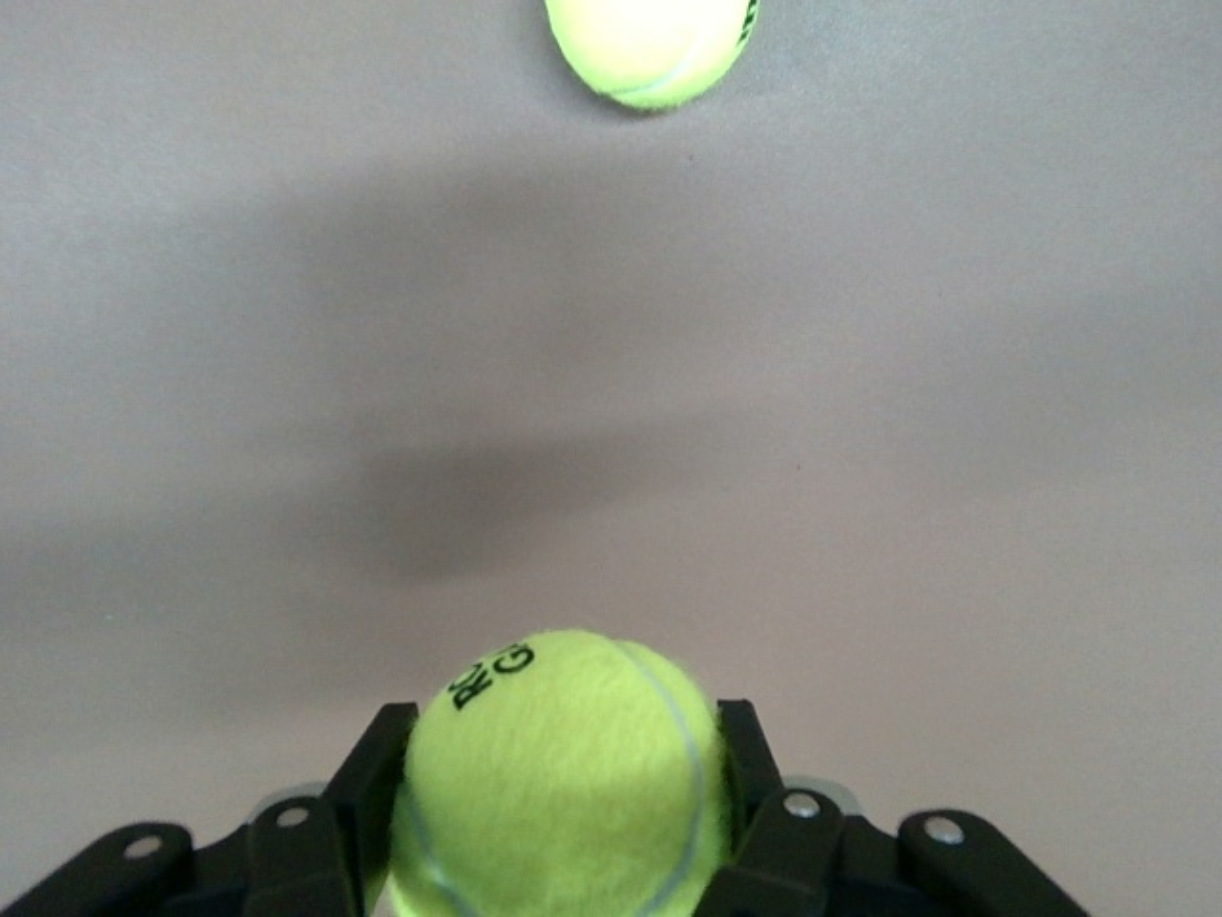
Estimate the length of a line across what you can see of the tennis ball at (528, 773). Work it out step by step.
True size ~ 5.4 cm
Edge pixels: (403, 773), (724, 773)
Size in the image = 724 - 403 = 321 px
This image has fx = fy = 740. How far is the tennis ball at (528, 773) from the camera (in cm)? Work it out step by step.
Distance from the camera = focal length * true size / size in the image = 740 * 5.4 / 321 = 12.4 cm
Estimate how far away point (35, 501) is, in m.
0.34
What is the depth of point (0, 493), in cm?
34.1
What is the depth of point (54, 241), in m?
0.29
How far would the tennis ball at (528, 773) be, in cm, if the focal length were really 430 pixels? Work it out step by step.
Distance from the camera = focal length * true size / size in the image = 430 * 5.4 / 321 = 7.2 cm
